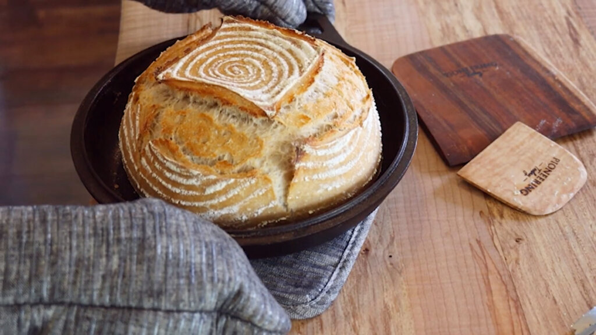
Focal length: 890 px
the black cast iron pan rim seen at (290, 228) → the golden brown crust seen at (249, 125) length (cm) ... 8.2
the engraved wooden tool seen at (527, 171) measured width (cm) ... 6.9
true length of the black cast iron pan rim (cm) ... 25.1
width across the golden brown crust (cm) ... 19.0
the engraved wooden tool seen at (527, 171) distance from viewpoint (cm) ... 77.4
